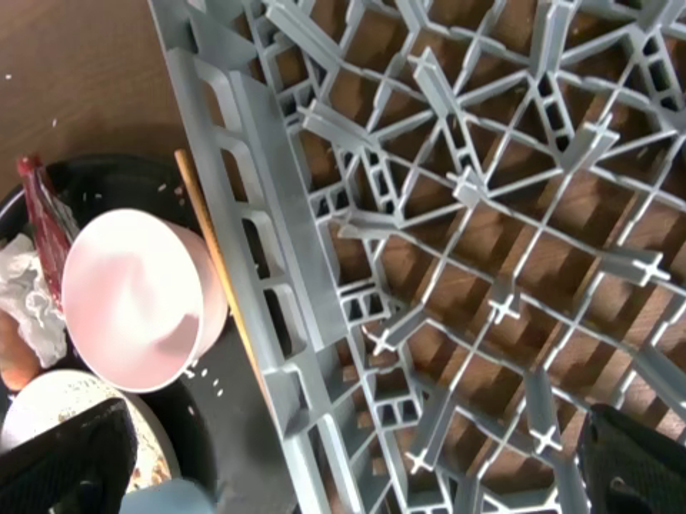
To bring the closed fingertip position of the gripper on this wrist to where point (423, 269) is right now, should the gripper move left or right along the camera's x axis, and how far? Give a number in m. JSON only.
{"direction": "right", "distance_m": 0.048}

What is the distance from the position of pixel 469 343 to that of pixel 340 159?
0.441ft

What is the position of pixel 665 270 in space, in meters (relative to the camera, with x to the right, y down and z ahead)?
(0.168, 0.007, 0.237)

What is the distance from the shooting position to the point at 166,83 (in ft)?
1.145

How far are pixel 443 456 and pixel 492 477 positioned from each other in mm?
30

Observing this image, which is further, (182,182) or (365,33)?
(182,182)

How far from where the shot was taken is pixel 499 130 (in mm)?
250

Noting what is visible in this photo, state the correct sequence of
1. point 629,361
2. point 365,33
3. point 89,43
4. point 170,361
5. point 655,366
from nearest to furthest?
point 655,366, point 629,361, point 365,33, point 170,361, point 89,43

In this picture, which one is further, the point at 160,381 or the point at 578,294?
the point at 160,381

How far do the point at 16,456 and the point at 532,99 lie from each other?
0.854 ft

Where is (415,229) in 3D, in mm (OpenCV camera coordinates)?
(43, -17, 276)

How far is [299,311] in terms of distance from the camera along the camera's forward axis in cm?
24.7

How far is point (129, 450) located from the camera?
0.310 feet

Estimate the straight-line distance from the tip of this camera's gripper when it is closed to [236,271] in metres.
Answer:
0.135

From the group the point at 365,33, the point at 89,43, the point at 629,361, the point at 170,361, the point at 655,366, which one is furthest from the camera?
the point at 89,43

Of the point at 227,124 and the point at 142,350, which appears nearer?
the point at 227,124

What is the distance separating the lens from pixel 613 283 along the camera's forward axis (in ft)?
0.801

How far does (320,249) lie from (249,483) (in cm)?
18.3

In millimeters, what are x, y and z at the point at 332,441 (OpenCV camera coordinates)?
(-5, 95, 239)

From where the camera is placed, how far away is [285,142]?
289 mm

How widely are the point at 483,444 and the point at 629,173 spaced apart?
0.172 m

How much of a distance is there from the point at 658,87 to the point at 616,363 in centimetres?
14.5

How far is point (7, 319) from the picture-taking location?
38.4cm

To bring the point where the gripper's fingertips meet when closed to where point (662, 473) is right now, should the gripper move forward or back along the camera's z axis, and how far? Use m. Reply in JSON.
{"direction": "back", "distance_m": 0.027}

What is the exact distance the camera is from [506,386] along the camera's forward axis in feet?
0.880

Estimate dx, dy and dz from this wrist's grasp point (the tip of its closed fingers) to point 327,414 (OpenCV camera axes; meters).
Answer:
(-0.009, 0.048, 0.147)

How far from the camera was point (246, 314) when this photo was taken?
0.215 metres
